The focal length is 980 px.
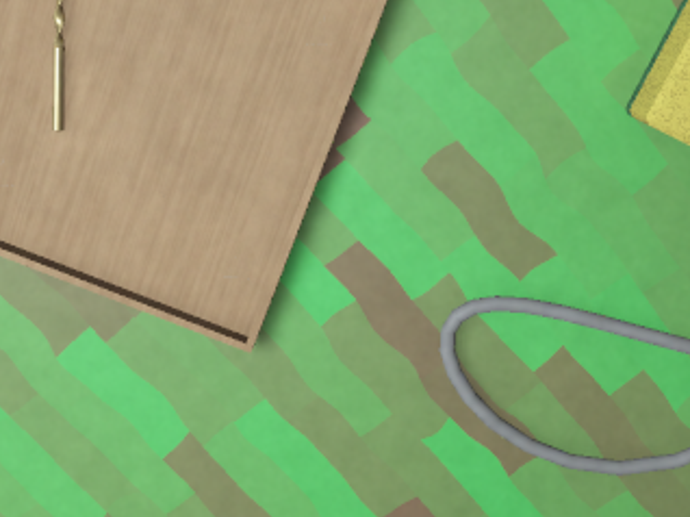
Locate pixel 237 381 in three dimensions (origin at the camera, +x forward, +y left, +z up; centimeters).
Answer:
(36.2, 3.9, -4.5)

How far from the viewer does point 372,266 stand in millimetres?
348

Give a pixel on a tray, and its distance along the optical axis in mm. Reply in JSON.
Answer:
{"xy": [161, 61], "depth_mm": 333}

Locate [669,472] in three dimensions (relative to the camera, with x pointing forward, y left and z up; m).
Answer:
(0.360, -0.121, -0.080)

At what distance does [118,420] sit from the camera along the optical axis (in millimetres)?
369

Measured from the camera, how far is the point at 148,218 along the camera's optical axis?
0.347m

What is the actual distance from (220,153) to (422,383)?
109 mm

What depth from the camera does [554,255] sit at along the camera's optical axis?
0.343 m

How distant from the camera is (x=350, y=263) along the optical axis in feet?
1.144

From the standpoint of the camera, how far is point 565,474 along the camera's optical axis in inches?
14.28

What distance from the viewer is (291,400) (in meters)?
0.363

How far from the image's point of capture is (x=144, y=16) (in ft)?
1.084
